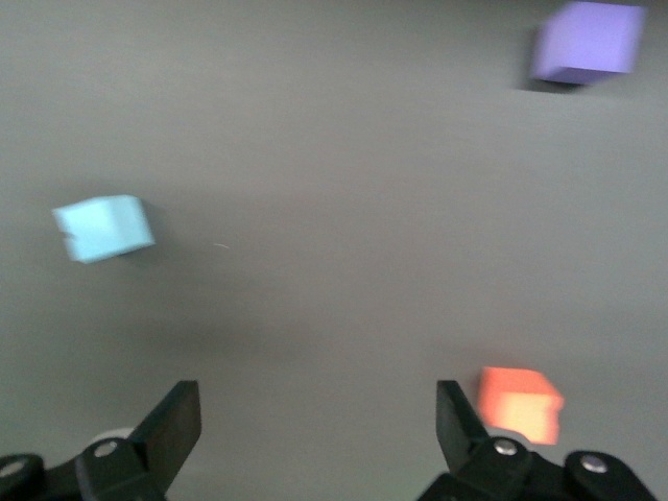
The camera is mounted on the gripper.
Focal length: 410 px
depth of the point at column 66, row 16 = 467 millimeters.
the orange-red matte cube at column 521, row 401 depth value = 475 millimeters.
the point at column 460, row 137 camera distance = 471 millimeters.
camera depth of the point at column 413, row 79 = 462 millimeters.
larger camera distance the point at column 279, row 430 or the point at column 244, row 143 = The point at column 279, row 430.
